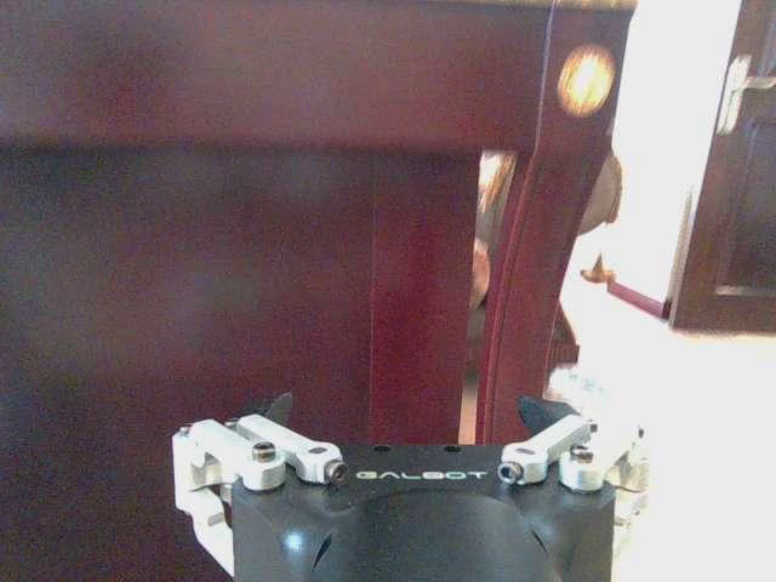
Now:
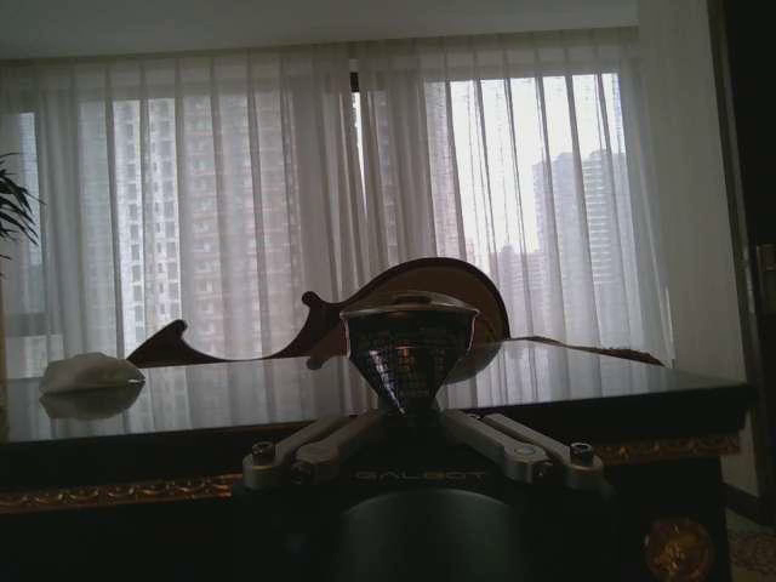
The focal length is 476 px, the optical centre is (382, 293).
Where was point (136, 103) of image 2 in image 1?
out of view
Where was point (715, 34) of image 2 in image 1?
out of view
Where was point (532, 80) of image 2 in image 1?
out of view
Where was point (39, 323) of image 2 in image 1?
out of view
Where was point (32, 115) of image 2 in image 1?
out of view
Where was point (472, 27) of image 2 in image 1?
out of view
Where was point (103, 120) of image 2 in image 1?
out of view
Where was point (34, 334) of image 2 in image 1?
out of view
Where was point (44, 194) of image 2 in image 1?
out of view
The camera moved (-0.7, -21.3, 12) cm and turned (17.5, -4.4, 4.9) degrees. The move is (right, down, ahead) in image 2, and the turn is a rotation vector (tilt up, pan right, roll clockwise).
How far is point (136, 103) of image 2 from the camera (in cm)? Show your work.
In image 1: out of view, so can't triangulate
Depth ~ 254.9 cm
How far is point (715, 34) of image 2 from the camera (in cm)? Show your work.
In image 1: out of view, so can't triangulate
Depth ~ 169.6 cm
